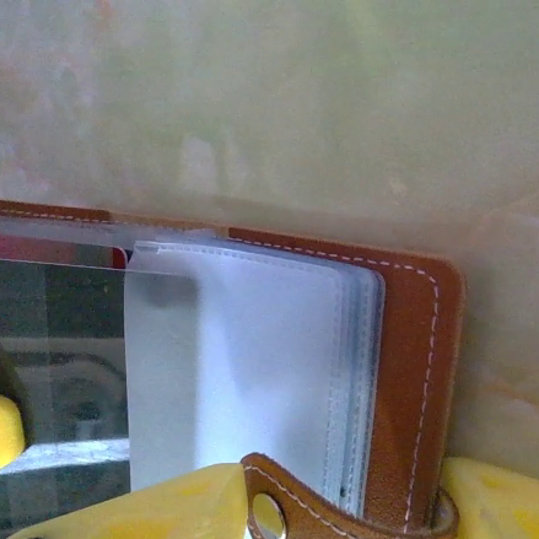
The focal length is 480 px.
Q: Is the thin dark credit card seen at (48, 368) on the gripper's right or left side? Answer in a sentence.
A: The thin dark credit card seen at (48, 368) is positioned to the gripper's left.
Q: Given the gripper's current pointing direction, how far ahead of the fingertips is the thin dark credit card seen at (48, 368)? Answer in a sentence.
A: The thin dark credit card seen at (48, 368) lies ahead of the gripper tips, along the gripper axis, by 26 mm.
